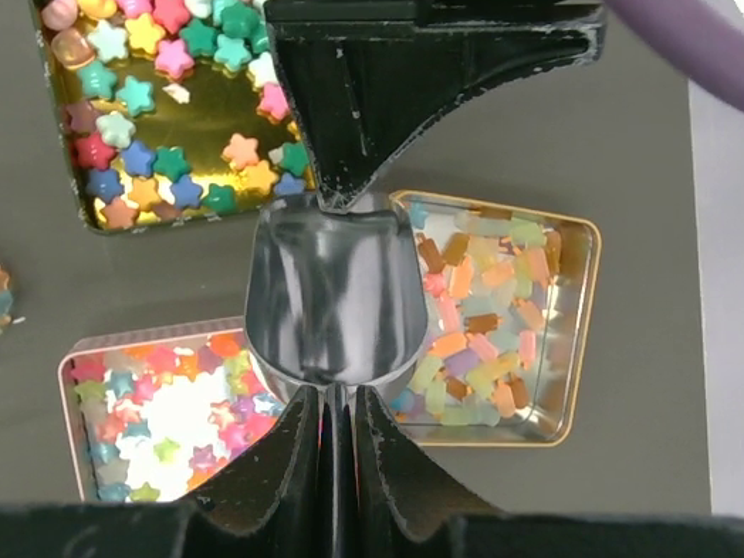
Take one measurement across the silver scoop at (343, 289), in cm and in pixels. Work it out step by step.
True size ~ 5.5 cm
Edge pixels: (247, 289), (422, 289)
Size in pixels = 422 - 247 = 175 px
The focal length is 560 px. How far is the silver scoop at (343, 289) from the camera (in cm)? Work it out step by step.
Depth = focal length * true size / size in pixels = 560 * 5.5 / 175 = 17.6 cm
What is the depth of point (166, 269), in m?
0.395
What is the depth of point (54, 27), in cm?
33.7
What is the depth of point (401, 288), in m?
0.171
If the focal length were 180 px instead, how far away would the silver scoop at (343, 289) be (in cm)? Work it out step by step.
Depth = focal length * true size / size in pixels = 180 * 5.5 / 175 = 5.7 cm
